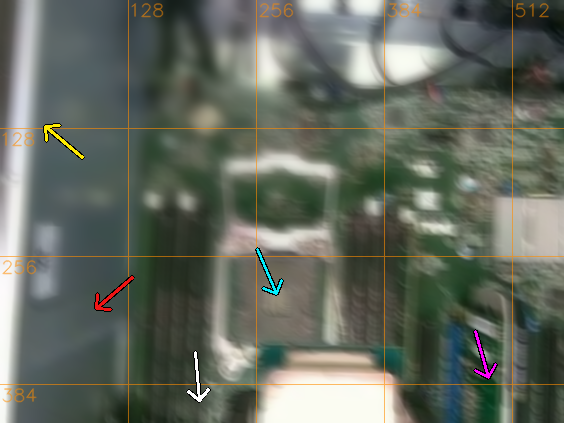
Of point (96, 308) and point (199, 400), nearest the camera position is point (96, 308).
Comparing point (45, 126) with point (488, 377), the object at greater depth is point (488, 377).
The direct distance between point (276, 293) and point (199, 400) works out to 84 mm.
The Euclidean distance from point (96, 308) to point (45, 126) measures 108 mm.
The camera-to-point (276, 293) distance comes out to 310 mm.
